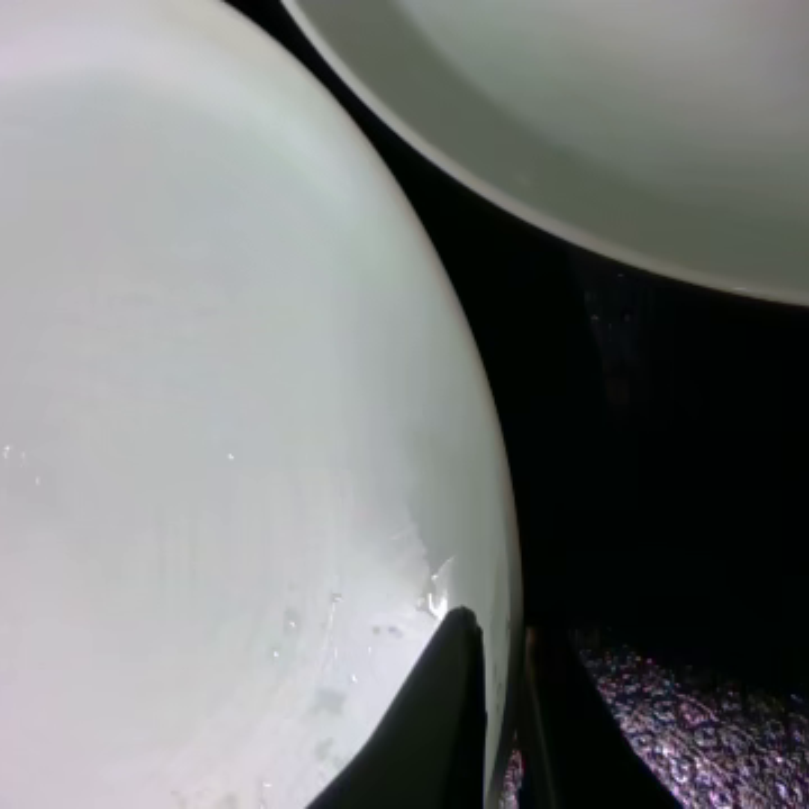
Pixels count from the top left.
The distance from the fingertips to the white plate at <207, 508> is 2.2 inches.
